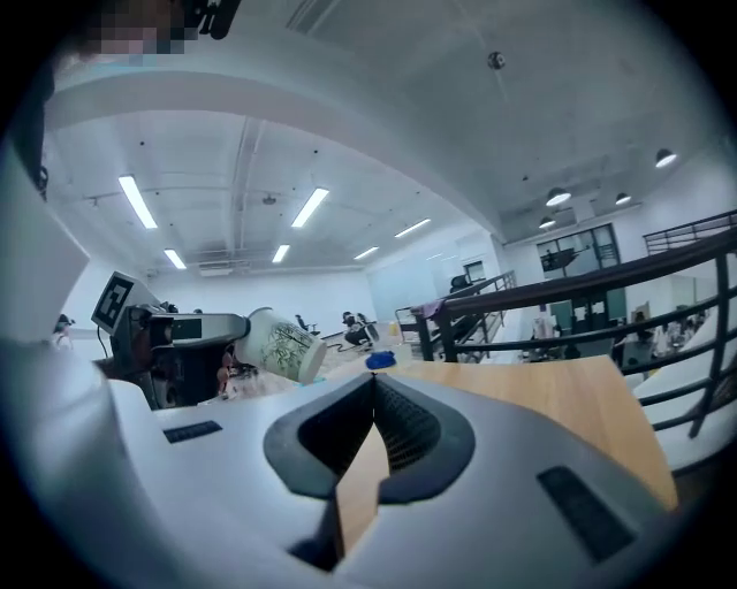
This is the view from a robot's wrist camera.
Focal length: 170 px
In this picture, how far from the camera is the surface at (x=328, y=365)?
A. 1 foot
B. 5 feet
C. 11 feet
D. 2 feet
C
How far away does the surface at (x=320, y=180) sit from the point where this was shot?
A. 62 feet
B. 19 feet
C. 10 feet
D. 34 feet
C
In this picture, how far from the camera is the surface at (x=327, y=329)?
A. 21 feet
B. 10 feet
A
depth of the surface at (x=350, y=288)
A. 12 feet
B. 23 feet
B
